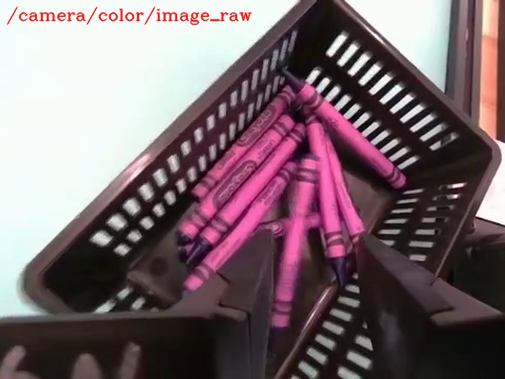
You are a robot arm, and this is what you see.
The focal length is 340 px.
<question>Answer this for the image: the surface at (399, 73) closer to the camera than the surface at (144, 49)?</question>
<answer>Yes.</answer>
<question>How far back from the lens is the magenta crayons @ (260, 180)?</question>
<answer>15.9 centimetres.</answer>
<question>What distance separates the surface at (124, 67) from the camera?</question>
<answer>16.9 centimetres.</answer>
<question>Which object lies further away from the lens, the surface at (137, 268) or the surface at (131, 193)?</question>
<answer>The surface at (137, 268).</answer>
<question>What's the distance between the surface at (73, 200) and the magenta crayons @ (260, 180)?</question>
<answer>8.0 centimetres.</answer>
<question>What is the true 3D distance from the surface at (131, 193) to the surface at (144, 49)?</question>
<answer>9.6 centimetres.</answer>
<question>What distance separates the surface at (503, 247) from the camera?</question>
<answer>13.8 centimetres.</answer>
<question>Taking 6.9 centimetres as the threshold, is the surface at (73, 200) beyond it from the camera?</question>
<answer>Yes.</answer>
